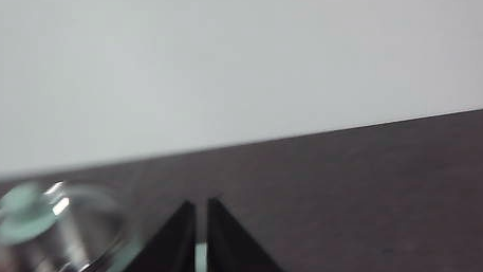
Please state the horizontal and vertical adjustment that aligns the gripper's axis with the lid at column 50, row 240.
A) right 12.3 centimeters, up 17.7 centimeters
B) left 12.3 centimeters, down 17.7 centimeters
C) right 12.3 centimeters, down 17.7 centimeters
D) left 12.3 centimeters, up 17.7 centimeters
B) left 12.3 centimeters, down 17.7 centimeters

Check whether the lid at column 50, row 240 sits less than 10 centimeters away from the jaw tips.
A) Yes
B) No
B) No

